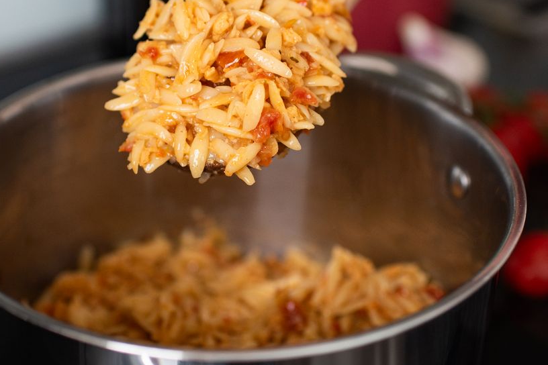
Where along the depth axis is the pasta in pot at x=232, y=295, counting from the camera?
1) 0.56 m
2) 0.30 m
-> 1
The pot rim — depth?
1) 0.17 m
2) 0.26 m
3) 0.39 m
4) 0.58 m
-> 3
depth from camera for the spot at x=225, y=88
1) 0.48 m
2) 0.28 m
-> 1
